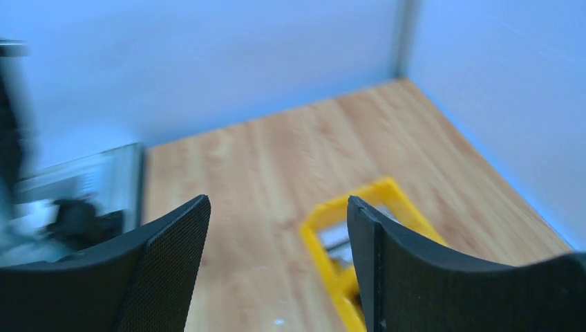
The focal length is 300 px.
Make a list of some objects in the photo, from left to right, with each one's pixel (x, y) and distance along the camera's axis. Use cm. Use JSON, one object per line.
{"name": "small white object", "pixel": [329, 237], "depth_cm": 51.9}
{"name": "yellow plastic bin", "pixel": [341, 283], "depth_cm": 43.0}
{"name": "small white object", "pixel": [343, 253], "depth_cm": 49.6}

